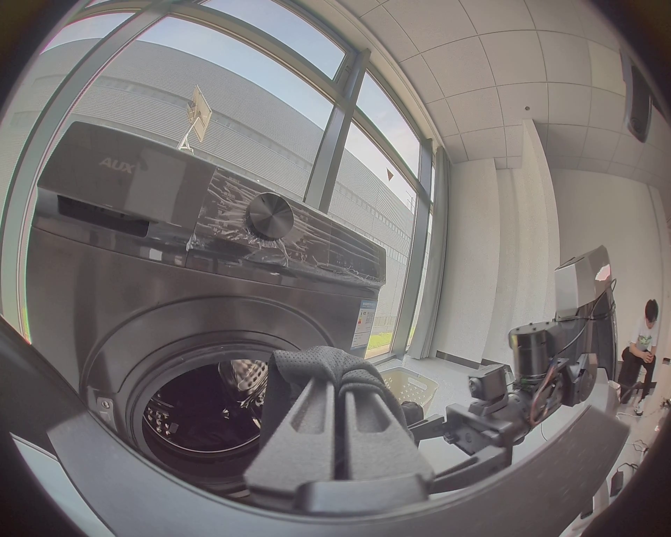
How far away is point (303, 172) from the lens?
0.976 metres

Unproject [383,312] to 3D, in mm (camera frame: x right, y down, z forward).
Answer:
(470, 439, 1728)

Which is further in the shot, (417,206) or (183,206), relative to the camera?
(417,206)

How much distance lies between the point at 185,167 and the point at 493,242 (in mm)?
2656

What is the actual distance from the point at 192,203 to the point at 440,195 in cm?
255.4

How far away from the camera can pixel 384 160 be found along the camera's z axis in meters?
1.508

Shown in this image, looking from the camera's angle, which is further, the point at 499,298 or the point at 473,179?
the point at 473,179

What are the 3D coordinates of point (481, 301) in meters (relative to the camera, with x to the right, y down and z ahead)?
(1.727, 0.401, 1.784)

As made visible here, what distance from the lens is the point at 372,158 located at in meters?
1.384

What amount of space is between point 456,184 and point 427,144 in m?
0.695

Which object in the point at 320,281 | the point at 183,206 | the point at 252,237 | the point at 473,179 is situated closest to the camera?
the point at 183,206

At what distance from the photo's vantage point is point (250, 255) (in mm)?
200

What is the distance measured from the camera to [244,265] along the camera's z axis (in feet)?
0.650

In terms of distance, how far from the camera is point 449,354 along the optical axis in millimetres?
1898

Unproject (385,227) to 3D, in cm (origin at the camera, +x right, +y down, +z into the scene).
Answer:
(45.0, -36.8, 158.7)

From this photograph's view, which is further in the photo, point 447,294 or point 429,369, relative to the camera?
point 447,294

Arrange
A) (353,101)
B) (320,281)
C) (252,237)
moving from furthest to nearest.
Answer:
(353,101)
(320,281)
(252,237)

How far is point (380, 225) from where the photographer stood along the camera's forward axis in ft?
5.002

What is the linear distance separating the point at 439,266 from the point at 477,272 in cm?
51.0

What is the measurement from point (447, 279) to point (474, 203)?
1.091 metres

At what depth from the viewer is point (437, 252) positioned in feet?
6.455

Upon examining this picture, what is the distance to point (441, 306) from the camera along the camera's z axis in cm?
204.7

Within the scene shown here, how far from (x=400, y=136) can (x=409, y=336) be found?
2.242 m
